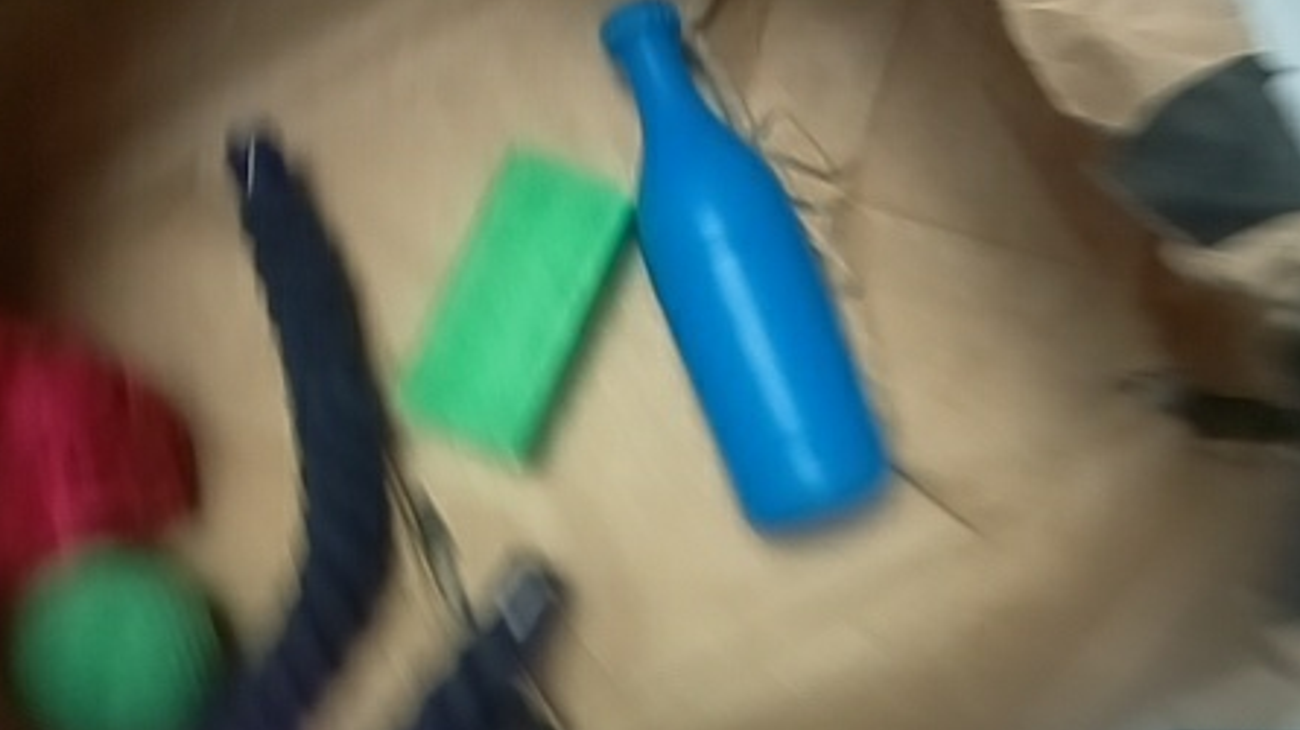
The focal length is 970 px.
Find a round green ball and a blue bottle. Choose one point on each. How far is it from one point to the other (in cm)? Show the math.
Round green ball: at (118, 655), depth ≈ 18.4 cm
Blue bottle: at (740, 284), depth ≈ 19.0 cm
Offset across the image ≈ 14.2 cm
Depth offset = 19.0 - 18.4 = 0.6 cm
Total distance = sqrt(offset across the image^2 + depth offset^2) = sqrt(14.2^2 + 0.6^2) = 14.2 cm
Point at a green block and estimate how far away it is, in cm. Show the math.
Location: (521, 299)
Edge pixels: (458, 439), (573, 171)
Size in the image = sqrt((573 - 458)^2 + (439 - 171)^2) = 292 px
True size ≈ 6.1 cm
Depth = focal length * true size / size in the image = 970 * 6.1 / 292 = 20.3 cm
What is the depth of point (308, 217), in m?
0.205
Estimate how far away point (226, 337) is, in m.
0.214
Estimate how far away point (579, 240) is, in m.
0.201
